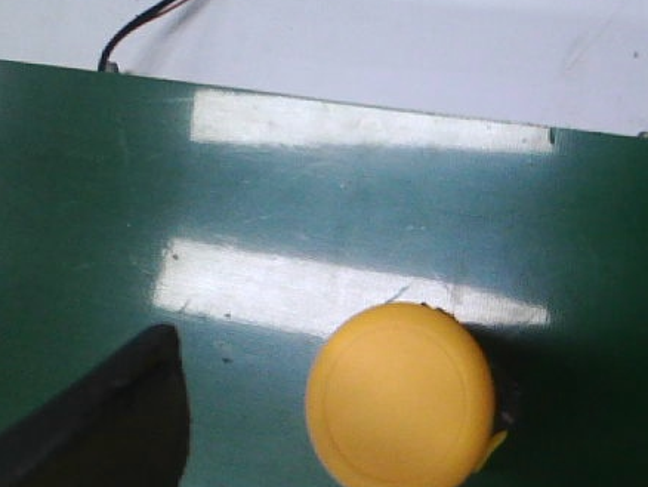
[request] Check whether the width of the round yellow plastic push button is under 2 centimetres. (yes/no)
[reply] no
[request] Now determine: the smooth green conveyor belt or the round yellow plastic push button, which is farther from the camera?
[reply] smooth green conveyor belt
